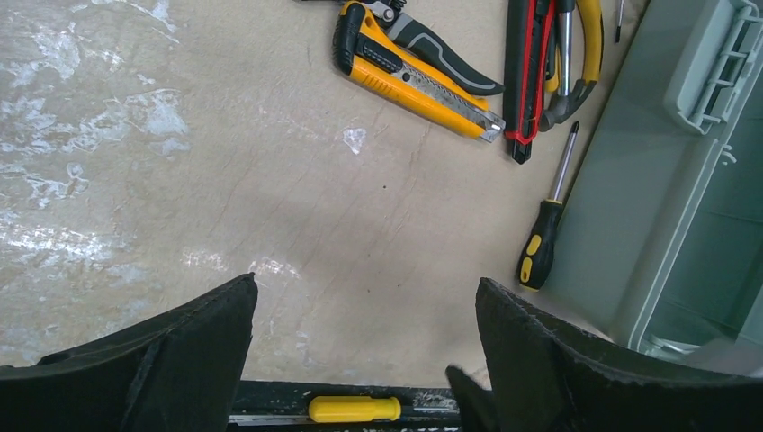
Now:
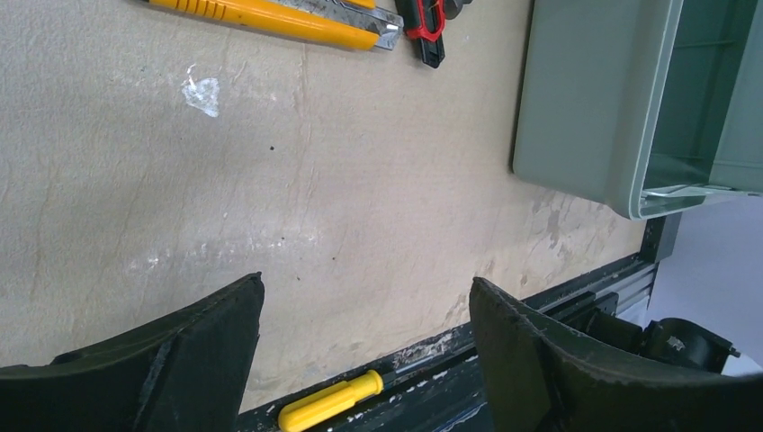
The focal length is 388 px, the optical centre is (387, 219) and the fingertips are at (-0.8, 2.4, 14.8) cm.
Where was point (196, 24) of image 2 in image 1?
[367, 94]
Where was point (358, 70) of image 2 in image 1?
[462, 150]
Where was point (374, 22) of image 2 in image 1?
[484, 121]
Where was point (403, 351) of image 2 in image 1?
[425, 392]
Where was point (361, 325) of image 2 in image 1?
[401, 350]
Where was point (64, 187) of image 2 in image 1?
[255, 171]
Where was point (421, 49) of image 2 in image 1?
[513, 148]
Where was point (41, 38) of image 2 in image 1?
[283, 82]
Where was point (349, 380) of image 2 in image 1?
[374, 398]
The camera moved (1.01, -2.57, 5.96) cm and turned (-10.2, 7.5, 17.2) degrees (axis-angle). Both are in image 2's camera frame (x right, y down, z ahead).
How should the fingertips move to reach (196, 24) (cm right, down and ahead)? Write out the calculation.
Match in image 1: (367, 94)
Lens distortion: small
With the camera's turn undone = (367, 94) rotated by (10.2, -7.5, -17.2) degrees = (261, 30)
Shift in x = 261 - 196 = 65 px
Pixels from centre = 261 - 387 = -126 px
Depth = (focal length · move right - pixels from centre · move ahead) / shift = (388 · 1.01 - (-126) · 5.96) / 65 = (391.88 - (-750.96)) / 65 = 1142.84 / 65 = 17.6 cm
Right of the camera = (x - centre x) · depth / focal length = (196 - 387) · 17.6 / 388 = -8.7 cm
Down from the camera = (y - centre y) · depth / focal length = (24 - 219) · 17.6 / 388 = -8.8 cm
From the fingertips = (right, down, depth) - fingertips = (-8.7, -8.8, 17.6) - (-0.8, 2.4, 14.8) = (-7.9, -11.2, 2.8) cm
Would the fingertips close on that exact spot? no
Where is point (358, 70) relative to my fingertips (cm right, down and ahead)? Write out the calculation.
Match in image 1: (462, 150)
Lens distortion: small
With the camera's turn undone = (462, 150) rotated by (10.2, -7.5, -17.2) degrees = (378, 65)
Shift in x = 378 - 358 = 20 px
Pixels from centre = 378 - 387 = -9 px
Depth = (focal length · move right - pixels from centre · move ahead) / shift = (388 · 1.01 - (-9) · 5.96) / 20 = (391.88 - (-53.64)) / 20 = 445.52 / 20 = 22.3 cm
Right of the camera = (x - centre x) · depth / focal length = (358 - 387) · 22.3 / 388 = -1.7 cm
Down from the camera = (y - centre y) · depth / focal length = (70 - 219) · 22.3 / 388 = -8.6 cm
From the fingertips = (right, down, depth) - fingertips = (-1.7, -8.6, 22.3) - (-0.8, 2.4, 14.8) = (-0.9, -11.0, 7.5) cm
Would the fingertips close on that exact spot? no
